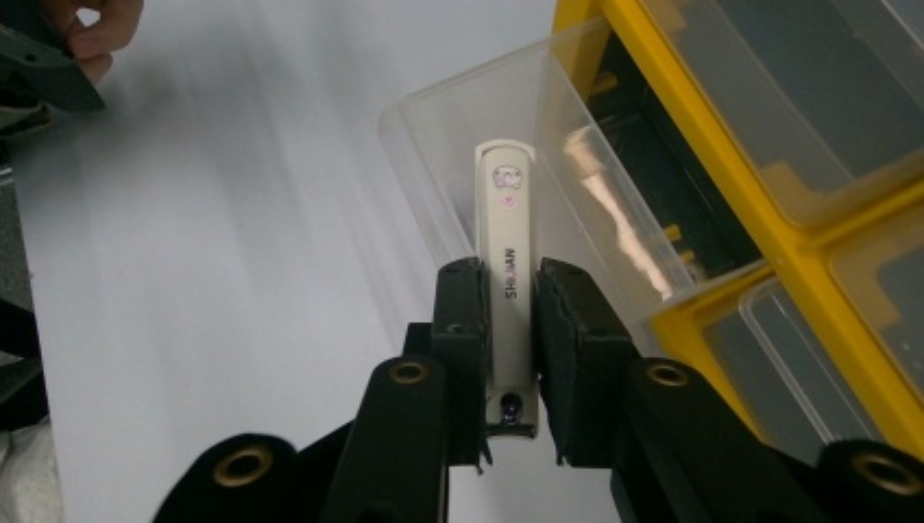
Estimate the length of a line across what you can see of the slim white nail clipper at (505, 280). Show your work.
Physical size ~ 5.7 cm
Opposite edges: (503, 140), (509, 434)
Apparent size = sqrt((509 - 503)**2 + (434 - 140)**2) = 294 px
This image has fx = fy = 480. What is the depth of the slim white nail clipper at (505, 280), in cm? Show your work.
Depth = focal length * physical size / apparent size = 480 * 5.7 / 294 = 9.3 cm
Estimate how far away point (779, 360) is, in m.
0.16
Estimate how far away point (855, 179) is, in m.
0.13
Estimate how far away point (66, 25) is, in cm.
25.1
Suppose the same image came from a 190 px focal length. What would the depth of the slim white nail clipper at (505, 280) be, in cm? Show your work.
Depth = focal length * physical size / apparent size = 190 * 5.7 / 294 = 3.7 cm
